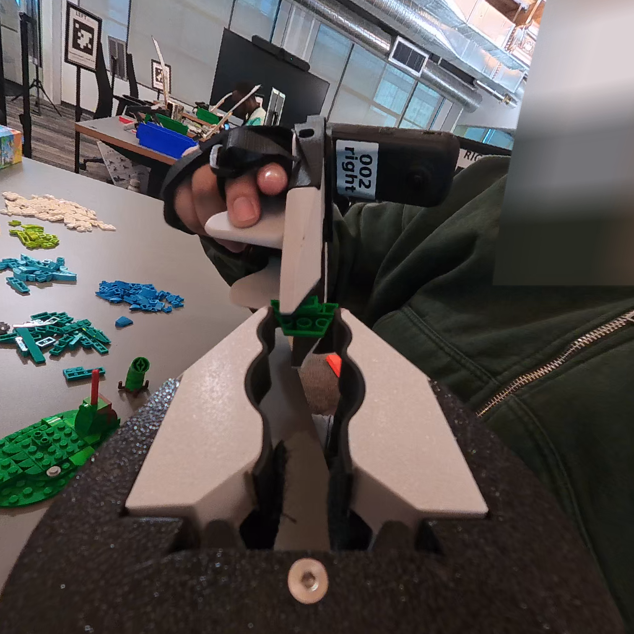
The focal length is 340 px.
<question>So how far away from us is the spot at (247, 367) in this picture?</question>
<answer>That's 9.7 cm.</answer>
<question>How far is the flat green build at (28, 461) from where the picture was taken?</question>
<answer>21.9 cm or so.</answer>
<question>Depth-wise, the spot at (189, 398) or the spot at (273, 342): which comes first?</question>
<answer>The spot at (189, 398) is nearer the lens.</answer>
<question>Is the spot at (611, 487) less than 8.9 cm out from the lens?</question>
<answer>no</answer>
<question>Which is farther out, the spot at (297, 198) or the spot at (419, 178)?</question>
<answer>The spot at (419, 178), it's more distant.</answer>
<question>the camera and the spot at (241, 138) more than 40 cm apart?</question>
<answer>no</answer>
